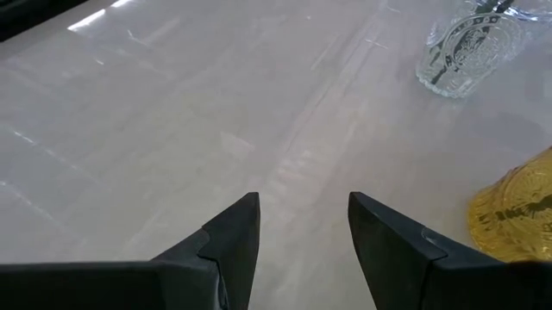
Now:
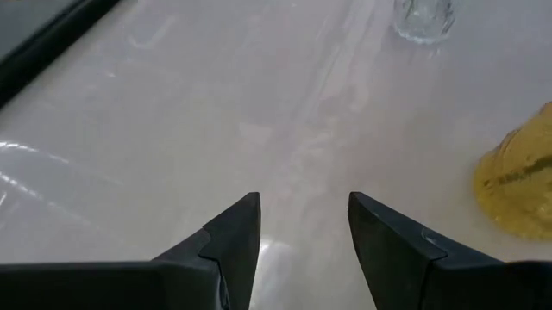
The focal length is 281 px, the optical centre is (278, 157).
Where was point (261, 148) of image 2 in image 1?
[251, 151]
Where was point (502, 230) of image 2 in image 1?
hidden
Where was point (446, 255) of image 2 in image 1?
on the gripper
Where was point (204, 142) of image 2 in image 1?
[190, 135]
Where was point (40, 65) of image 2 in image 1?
[18, 27]
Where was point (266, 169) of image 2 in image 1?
[253, 173]
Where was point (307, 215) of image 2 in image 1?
[292, 229]
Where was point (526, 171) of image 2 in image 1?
[530, 208]
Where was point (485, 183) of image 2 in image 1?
[480, 218]
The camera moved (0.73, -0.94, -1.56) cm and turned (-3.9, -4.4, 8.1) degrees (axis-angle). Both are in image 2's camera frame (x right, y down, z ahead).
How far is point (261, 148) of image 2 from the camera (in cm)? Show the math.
Match in image 1: (251, 151)
Lens distortion: small
Corrected for the turn = (251, 151) rotated by (3.9, 4.4, -8.1) degrees = (271, 134)
Disparity in y = 134 - 148 = -14 px
Pixels from centre = 134 - 157 = -23 px
Depth = (focal length * move down - pixels from centre * move ahead) / disparity = (281 * (-0.94) - (-23) * (-1.56)) / (-14) = (-264.14 - 35.88) / (-14) = -300.02 / (-14) = 21.4 cm
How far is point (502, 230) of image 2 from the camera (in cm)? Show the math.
Match in image 1: hidden, so can't triangulate
Estimated depth: about 17.0 cm
